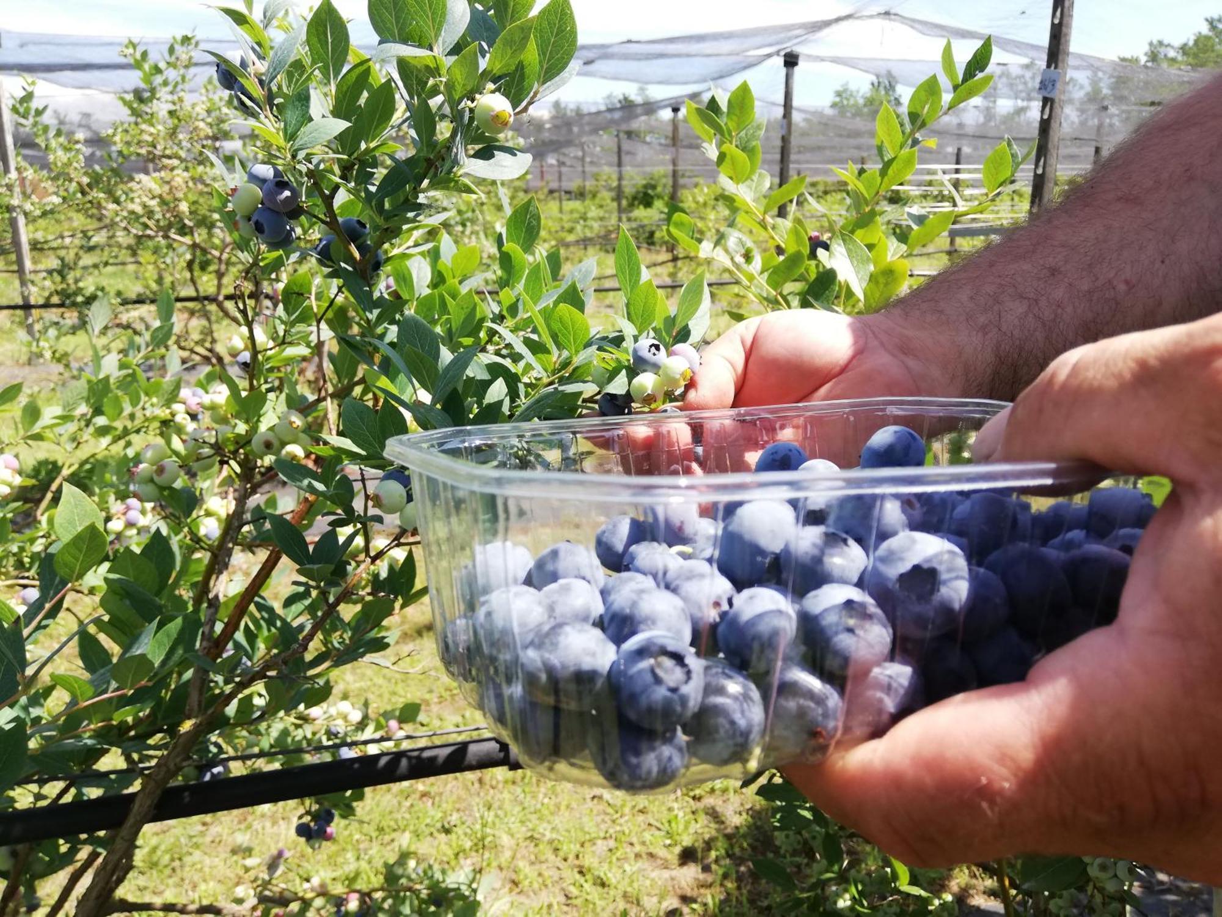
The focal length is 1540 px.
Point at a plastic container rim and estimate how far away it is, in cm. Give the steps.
Pixel: (728, 480)
Edge pixels: (386, 456), (1104, 471)
Apparent size = sqrt((1104 - 386)**2 + (471 - 456)**2) = 718 px
Actual size ~ 14.7 cm
Distance = focal length * actual size / apparent size = 1540 * 14.7 / 718 = 31.5 cm
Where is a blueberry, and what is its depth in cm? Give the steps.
Pixel: (919, 583)
Edge pixels: (893, 538), (947, 632)
Apparent size = sqrt((947 - 893)**2 + (632 - 538)**2) = 108 px
Actual size ~ 2.3 cm
Distance = focal length * actual size / apparent size = 1540 * 2.3 / 108 = 32.8 cm
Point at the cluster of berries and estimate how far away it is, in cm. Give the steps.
Pixel: (652, 376)
Edge pixels: (602, 414), (694, 347)
Apparent size = sqrt((694 - 602)**2 + (414 - 347)**2) = 114 px
Actual size ~ 3.5 cm
Distance = focal length * actual size / apparent size = 1540 * 3.5 / 114 = 47.3 cm
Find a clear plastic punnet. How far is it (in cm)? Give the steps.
Pixel: (748, 576)
Edge pixels: (430, 594), (1133, 545)
Apparent size = sqrt((1133 - 430)**2 + (594 - 545)**2) = 705 px
Actual size ~ 14.7 cm
Distance = focal length * actual size / apparent size = 1540 * 14.7 / 705 = 32.1 cm
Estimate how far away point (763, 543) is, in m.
0.314
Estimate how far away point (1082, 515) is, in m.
0.332
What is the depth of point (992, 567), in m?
0.327
